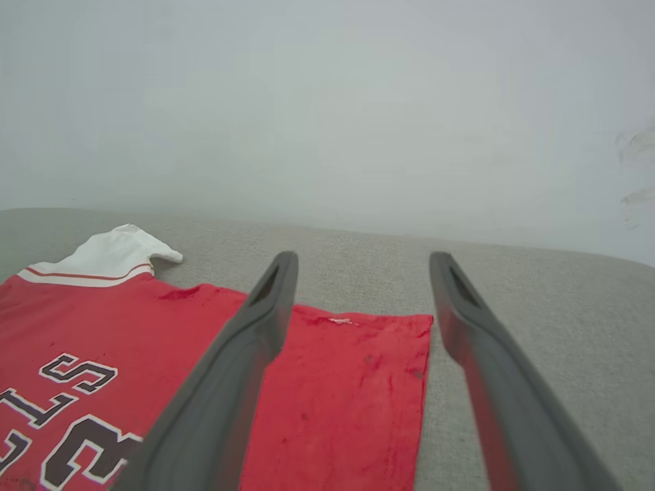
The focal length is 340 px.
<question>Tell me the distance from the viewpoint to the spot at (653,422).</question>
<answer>201 mm.</answer>
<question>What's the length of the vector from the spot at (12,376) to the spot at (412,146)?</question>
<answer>531 mm.</answer>
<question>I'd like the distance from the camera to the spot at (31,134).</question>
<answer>765 mm.</answer>
